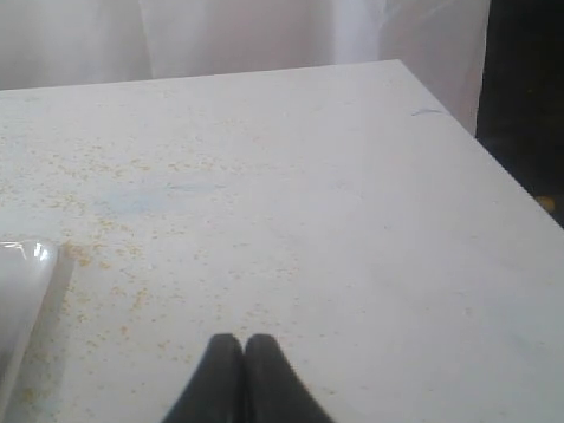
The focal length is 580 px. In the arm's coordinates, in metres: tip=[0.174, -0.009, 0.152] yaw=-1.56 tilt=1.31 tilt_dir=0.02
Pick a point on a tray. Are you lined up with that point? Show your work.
Tray: pixel (20, 278)
Spot straight below the gripper: below the picture
Error right in the picture: about -0.148 m
Error up in the picture: about 0.233 m
Picture right, in the arm's axes = (cos(yaw), sin(yaw)) = (cos(-1.56), sin(-1.56)) = (0.011, -1.000)
Picture up, in the arm's axes = (-sin(yaw), cos(yaw)) = (1.000, 0.011)
Move = error right * picture right + error up * picture up = -0.148 * (0.011, -1.000) + 0.233 * (1.000, 0.011) = (0.231, 0.151) m
Target = tip + move = (0.174, -0.009) + (0.231, 0.151) = (0.405, 0.142) m
Distance to move = sqrt(0.231^2 + 0.151^2) = 0.276 m
Lined up (within 0.02 m)? 0.276 >= 0.02, so no
